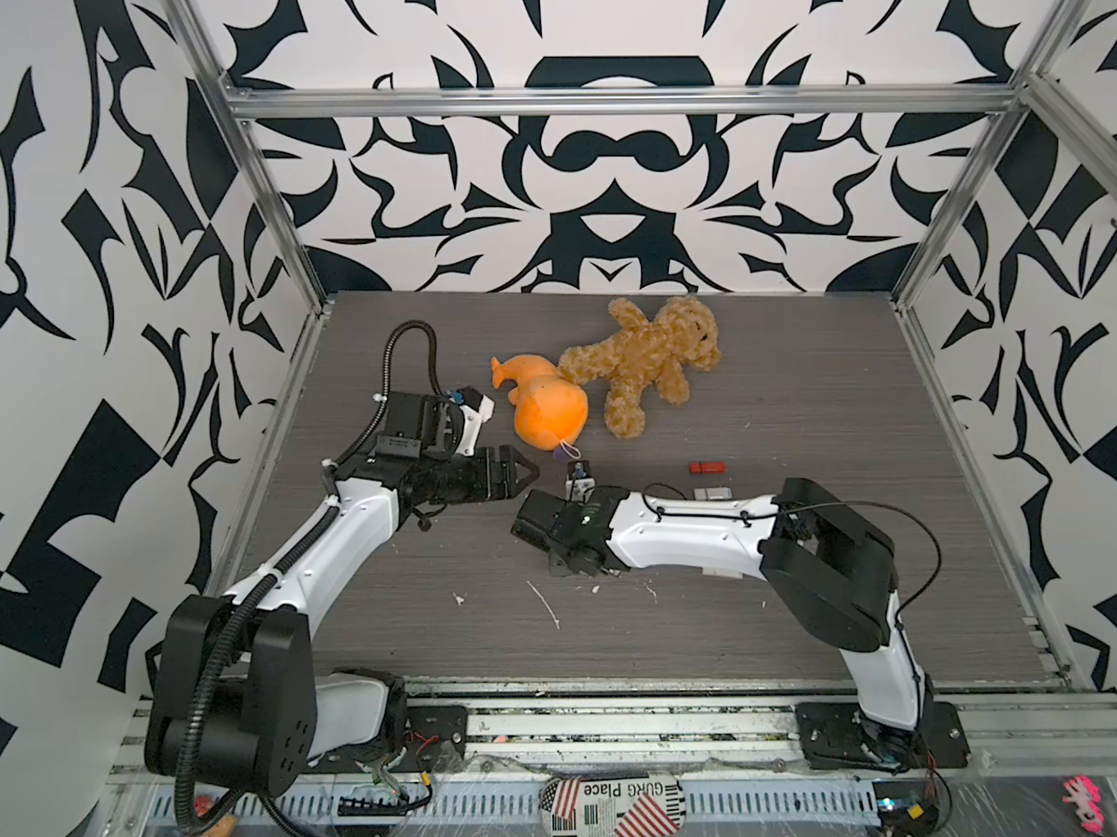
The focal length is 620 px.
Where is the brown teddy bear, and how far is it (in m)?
(660, 348), 1.061 m
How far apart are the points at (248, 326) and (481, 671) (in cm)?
67.0
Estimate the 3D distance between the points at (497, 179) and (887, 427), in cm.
78.1
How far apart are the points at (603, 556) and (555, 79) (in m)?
0.696
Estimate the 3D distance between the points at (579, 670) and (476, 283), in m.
0.741
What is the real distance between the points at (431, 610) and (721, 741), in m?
0.414
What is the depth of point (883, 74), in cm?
93.2
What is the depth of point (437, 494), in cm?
72.6
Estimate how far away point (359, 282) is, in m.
1.234
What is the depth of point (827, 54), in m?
0.904
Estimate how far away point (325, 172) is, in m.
1.052
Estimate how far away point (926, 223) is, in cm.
114.7
